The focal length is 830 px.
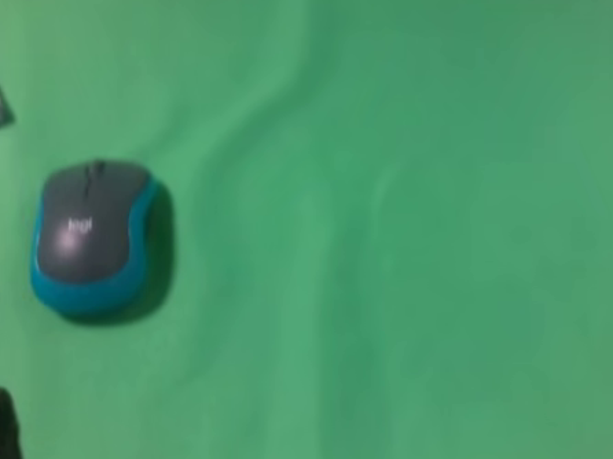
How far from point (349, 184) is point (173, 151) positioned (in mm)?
105

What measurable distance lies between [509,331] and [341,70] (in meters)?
0.207

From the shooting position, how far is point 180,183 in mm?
474

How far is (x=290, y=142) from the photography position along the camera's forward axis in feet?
1.624

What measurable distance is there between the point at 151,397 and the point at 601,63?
35.4 cm

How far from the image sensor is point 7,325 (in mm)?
417

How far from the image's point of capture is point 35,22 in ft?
1.830

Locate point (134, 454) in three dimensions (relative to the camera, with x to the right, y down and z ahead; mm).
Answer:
(-76, 99, 377)

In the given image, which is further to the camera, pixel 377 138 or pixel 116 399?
pixel 377 138

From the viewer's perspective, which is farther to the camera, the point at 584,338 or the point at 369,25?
the point at 369,25

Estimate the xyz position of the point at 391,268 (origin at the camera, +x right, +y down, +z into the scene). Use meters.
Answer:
(0.044, 0.021, 0.439)

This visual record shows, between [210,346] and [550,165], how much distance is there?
8.80 inches

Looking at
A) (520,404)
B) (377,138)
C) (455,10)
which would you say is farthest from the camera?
(455,10)

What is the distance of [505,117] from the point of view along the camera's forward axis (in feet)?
1.672

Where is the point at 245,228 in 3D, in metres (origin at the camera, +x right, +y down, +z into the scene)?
(-0.033, 0.000, 0.454)

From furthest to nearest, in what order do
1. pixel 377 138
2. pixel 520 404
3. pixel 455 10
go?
pixel 455 10, pixel 377 138, pixel 520 404

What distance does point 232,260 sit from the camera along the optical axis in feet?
1.448

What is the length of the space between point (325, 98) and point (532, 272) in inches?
6.65

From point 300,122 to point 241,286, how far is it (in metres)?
0.123

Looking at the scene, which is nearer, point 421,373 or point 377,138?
point 421,373

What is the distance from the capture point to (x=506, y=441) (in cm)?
38.2

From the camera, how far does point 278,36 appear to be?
554 mm

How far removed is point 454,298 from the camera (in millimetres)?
428
